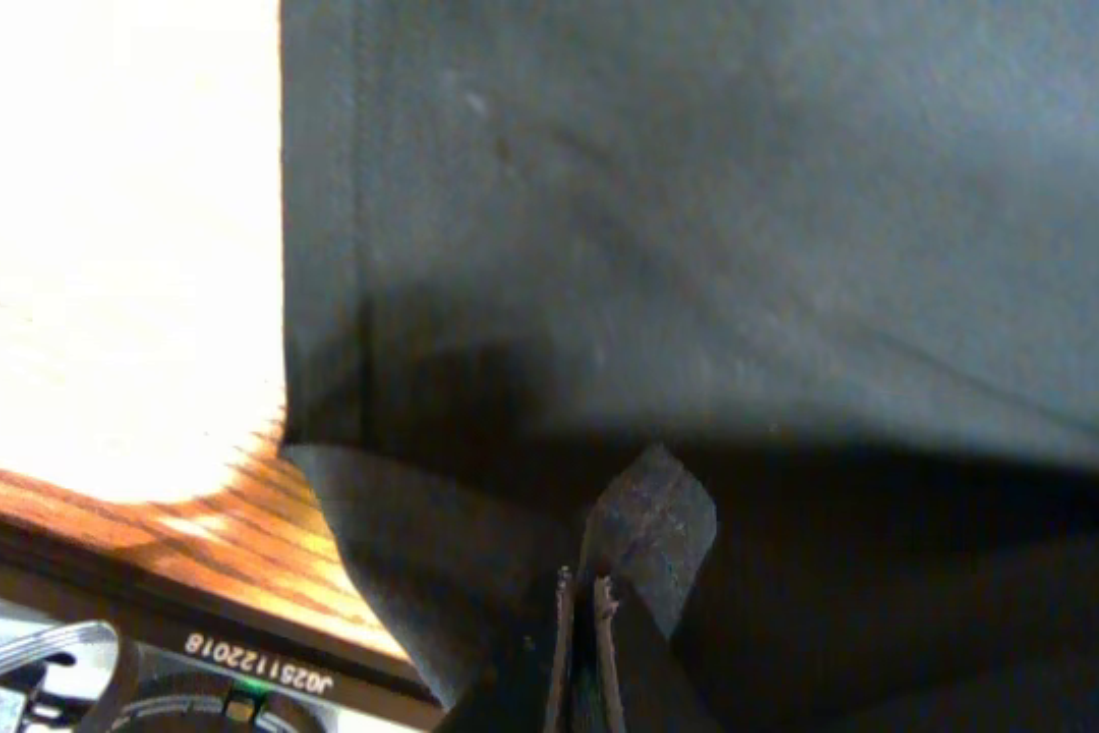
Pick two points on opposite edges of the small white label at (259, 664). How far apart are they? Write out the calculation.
Real size: about 4.4 cm
Edges: (186, 639), (328, 688)
Apparent size = sqrt((328 - 186)^2 + (688 - 639)^2) = 150 px
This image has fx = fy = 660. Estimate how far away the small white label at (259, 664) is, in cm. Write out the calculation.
Depth = focal length * real size / apparent size = 660 * 4.4 / 150 = 19.4 cm
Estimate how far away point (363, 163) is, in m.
0.16
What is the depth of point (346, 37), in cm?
15.1
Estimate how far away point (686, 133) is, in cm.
16.3
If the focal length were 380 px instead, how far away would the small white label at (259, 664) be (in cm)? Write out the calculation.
Depth = focal length * real size / apparent size = 380 * 4.4 / 150 = 11.1 cm
